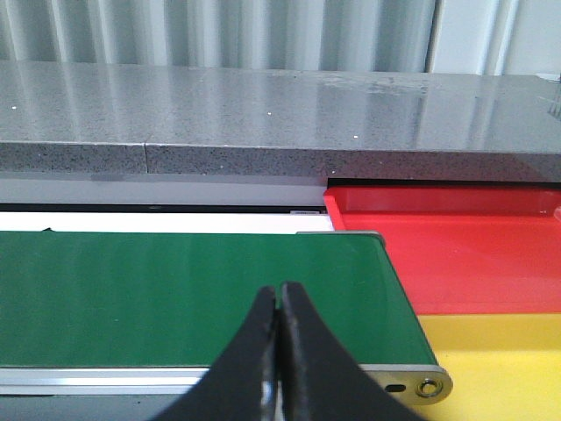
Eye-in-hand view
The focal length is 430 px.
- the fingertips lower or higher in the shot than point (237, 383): Higher
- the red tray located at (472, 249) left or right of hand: Right
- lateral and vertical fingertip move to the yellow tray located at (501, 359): 7 inches to the right and 7 inches down
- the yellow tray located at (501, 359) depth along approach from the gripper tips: 7 inches
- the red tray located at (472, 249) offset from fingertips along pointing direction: 13 inches
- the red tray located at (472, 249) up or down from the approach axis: Down
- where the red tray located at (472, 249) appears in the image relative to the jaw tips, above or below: Above
